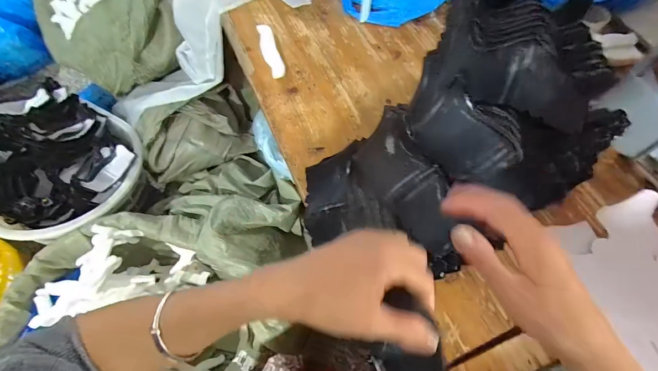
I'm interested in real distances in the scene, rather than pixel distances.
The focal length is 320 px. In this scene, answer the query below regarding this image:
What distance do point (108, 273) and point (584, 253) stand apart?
3.070 ft

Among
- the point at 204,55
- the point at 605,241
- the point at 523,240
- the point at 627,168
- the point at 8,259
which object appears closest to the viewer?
the point at 523,240

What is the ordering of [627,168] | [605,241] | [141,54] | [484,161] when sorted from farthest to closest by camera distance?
[141,54] > [627,168] > [605,241] > [484,161]

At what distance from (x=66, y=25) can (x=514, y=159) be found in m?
1.751

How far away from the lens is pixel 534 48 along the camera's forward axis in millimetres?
356

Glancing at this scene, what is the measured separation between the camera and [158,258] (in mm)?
1134

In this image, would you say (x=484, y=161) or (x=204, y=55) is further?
(x=204, y=55)

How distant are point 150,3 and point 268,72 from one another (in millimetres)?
747

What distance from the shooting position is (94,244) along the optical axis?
2.894ft

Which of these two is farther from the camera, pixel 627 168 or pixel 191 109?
pixel 191 109

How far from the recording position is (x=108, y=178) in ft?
3.296

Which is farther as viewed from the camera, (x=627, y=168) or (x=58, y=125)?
(x=58, y=125)

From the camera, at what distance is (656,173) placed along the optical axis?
0.467m

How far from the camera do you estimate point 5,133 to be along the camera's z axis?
1.134 m

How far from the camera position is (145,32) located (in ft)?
3.513

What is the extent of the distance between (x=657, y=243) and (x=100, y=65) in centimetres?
152.0

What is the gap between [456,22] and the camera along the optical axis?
389 millimetres

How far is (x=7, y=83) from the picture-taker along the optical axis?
1.811 meters

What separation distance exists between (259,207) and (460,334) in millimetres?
602

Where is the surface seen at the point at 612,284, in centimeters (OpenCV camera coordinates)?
(34.1, 11.9, 38.5)

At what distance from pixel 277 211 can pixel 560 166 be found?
0.654 metres

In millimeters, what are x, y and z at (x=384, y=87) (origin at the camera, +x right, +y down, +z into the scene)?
(103, -181, 593)

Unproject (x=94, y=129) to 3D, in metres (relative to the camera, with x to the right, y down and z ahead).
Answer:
(-0.831, -0.199, 1.132)
